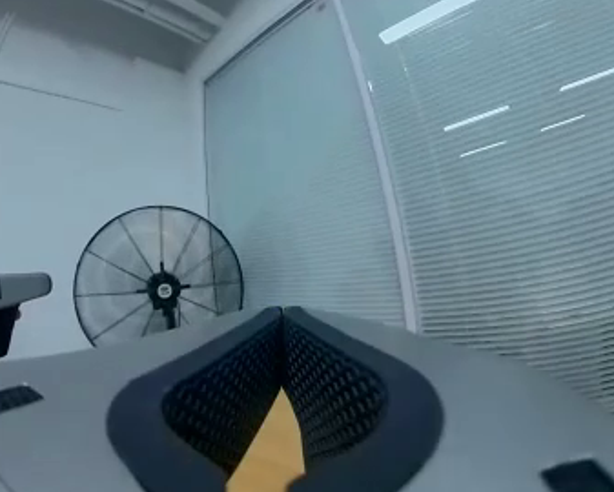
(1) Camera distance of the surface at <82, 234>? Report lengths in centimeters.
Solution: 111.6 cm
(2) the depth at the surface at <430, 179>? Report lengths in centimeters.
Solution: 82.8 cm
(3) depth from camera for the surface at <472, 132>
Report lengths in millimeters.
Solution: 724 mm
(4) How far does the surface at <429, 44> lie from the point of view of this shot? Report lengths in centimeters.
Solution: 73.6 cm
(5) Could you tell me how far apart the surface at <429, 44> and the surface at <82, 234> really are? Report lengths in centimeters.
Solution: 169.2 cm
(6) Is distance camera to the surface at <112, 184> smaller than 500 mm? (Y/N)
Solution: N
